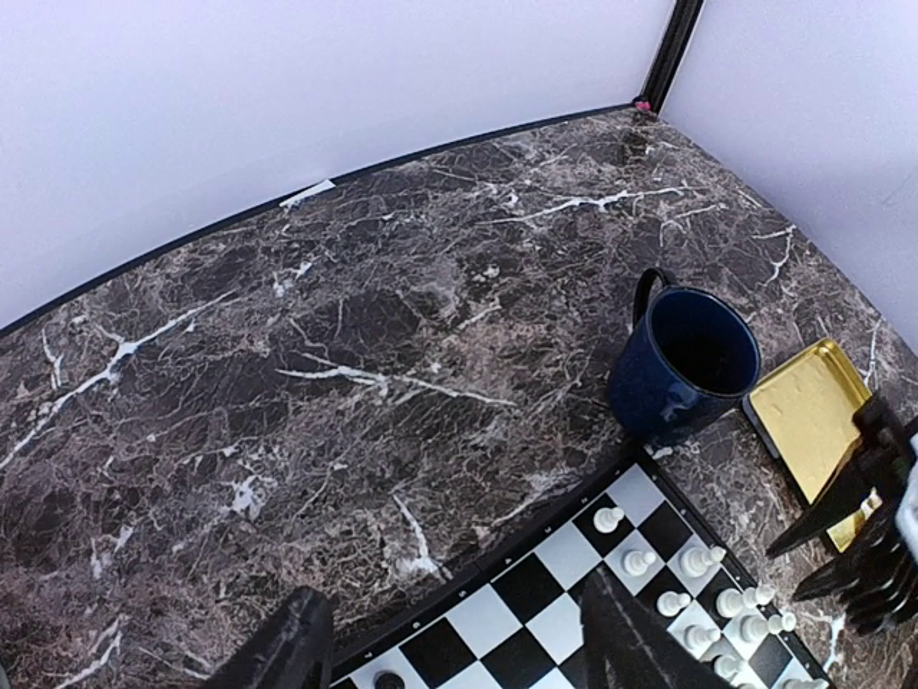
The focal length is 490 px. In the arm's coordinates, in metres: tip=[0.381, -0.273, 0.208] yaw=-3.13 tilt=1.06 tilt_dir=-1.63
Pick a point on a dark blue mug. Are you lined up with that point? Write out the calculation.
Dark blue mug: pixel (699, 350)
Going straight down, the gripper lands at: (414, 639)
Offset right in the image ≈ 0.209 m
Offset up in the image ≈ 0.188 m
Image right, in the arm's axes = (cos(yaw), sin(yaw)) = (cos(-3.13), sin(-3.13)) = (-1.000, -0.012)
Image up, in the arm's axes = (-sin(yaw), cos(yaw)) = (0.012, -1.000)
Move = offset right × image right + offset up × image up = 0.209 × (-1.000, -0.012) + 0.188 × (0.012, -1.000) = (-0.207, -0.191) m
New position = tip + move = (0.381, -0.273) + (-0.207, -0.191) = (0.174, -0.464) m
Distance to move = √((-0.207)² + (-0.191)²) = 0.282 m
Lined up (within 0.02 m)? 0.282 ≥ 0.02, so no
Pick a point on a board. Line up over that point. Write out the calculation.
Board: pixel (502, 625)
Going straight down, the gripper lands at: (414, 639)
Offset right in the image ≈ 0.049 m
Offset up in the image ≈ 0.007 m
Image right, in the arm's axes = (cos(yaw), sin(yaw)) = (cos(-3.13), sin(-3.13)) = (-1.000, -0.012)
Image up, in the arm's axes = (-sin(yaw), cos(yaw)) = (0.012, -1.000)
Move = offset right × image right + offset up × image up = 0.049 × (-1.000, -0.012) + 0.007 × (0.012, -1.000) = (-0.049, -0.008) m
New position = tip + move = (0.381, -0.273) + (-0.049, -0.008) = (0.332, -0.281) m
Distance to move = √((-0.049)² + (-0.008)²) = 0.050 m
Lined up before the move (within 0.02 m)? 0.050 ≥ 0.02, so no
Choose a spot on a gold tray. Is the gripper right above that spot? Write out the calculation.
Gold tray: pixel (805, 402)
Going straight down, the gripper lands at: (414, 639)
Offset right in the image ≈ 0.356 m
Offset up in the image ≈ 0.167 m
Image right, in the arm's axes = (cos(yaw), sin(yaw)) = (cos(-3.13), sin(-3.13)) = (-1.000, -0.012)
Image up, in the arm's axes = (-sin(yaw), cos(yaw)) = (0.012, -1.000)
Move = offset right × image right + offset up × image up = 0.356 × (-1.000, -0.012) + 0.167 × (0.012, -1.000) = (-0.354, -0.171) m
New position = tip + move = (0.381, -0.273) + (-0.354, -0.171) = (0.027, -0.444) m
Distance to move = √((-0.354)² + (-0.171)²) = 0.393 m
Lined up (within 0.02 m)? 0.393 ≥ 0.02, so no
